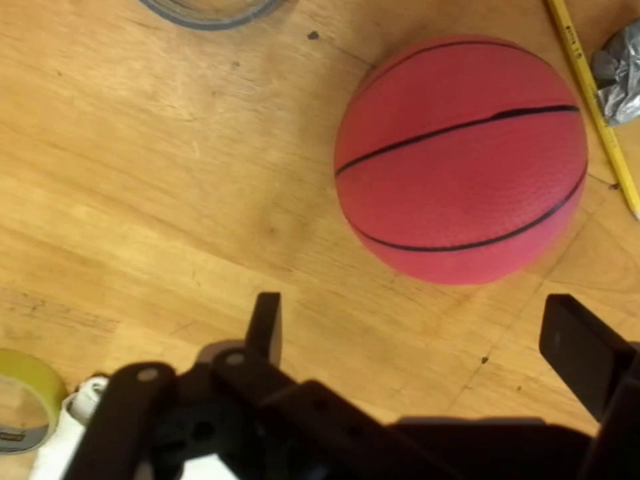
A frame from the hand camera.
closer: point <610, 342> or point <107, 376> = Point <610, 342>
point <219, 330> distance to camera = 35.8 cm
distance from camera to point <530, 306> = 35.3 cm
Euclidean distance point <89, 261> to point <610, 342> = 31.0 cm
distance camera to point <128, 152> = 30.1 cm
